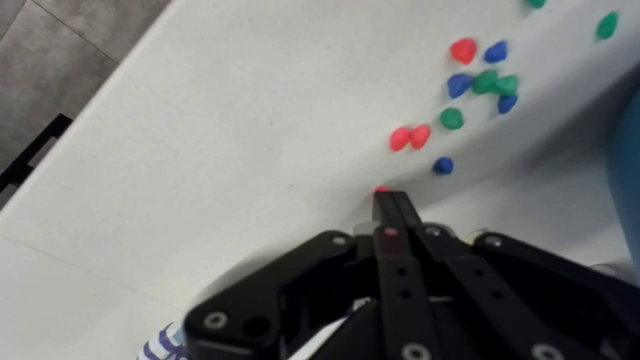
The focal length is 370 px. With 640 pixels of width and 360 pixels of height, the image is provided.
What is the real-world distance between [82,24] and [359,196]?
99.6 cm

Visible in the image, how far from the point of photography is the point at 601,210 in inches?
7.78

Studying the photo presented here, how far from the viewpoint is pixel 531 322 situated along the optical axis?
7.6cm

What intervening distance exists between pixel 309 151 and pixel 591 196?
15.0cm

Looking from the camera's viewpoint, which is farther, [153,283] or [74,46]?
[74,46]

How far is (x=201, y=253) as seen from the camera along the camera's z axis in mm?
184

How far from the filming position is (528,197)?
0.185m

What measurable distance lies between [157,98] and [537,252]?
0.138m

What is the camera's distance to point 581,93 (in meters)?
0.151

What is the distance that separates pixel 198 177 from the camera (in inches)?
6.13

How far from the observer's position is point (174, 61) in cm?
12.6

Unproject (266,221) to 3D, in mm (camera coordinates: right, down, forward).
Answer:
(-27, 19, 176)

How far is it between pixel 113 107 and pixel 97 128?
1.2cm

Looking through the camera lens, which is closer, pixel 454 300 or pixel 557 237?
pixel 454 300

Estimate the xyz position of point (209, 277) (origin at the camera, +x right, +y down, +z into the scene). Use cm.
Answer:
(-6.0, 5.1, 19.6)

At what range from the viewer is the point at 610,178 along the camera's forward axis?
0.167 metres

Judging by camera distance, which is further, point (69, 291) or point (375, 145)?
point (69, 291)

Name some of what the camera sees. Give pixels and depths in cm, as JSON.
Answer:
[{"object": "red sweet", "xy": [382, 188], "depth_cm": 17.1}]
